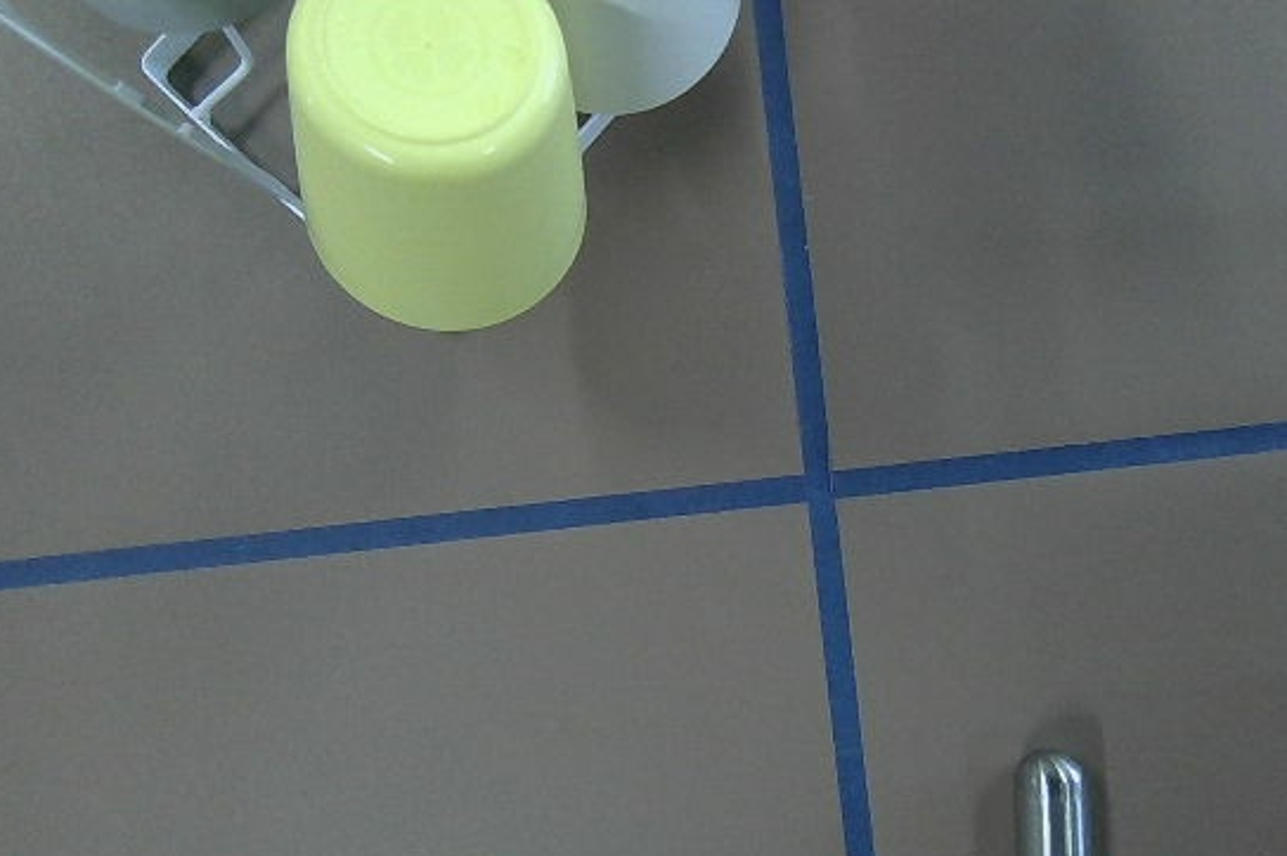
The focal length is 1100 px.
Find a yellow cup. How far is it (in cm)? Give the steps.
Location: (424, 48)
Edge pixels: (296, 150), (572, 110)
Span in the image = √((572 - 296)² + (150 - 110)²) = 279 px
True span ≈ 6.0 cm
Depth = focal length × true span / span in the image = 1100 × 6.0 / 279 = 23.7 cm
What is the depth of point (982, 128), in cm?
38.1
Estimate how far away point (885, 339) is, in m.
0.382
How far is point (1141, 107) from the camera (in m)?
0.381
